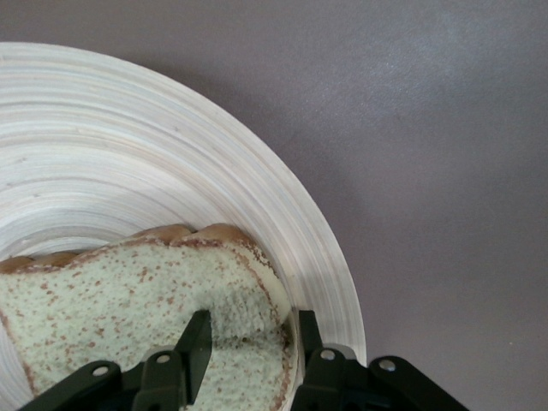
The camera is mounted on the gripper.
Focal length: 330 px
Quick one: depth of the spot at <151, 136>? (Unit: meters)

0.152 metres

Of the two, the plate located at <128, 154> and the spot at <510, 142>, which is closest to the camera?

The plate located at <128, 154>

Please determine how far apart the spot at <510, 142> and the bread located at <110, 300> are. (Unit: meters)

0.230 metres

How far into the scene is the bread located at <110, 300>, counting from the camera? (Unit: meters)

0.159 metres

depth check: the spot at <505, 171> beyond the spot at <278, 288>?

Yep

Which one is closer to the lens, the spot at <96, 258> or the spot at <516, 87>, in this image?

The spot at <96, 258>

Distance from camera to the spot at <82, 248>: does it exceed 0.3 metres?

Nope

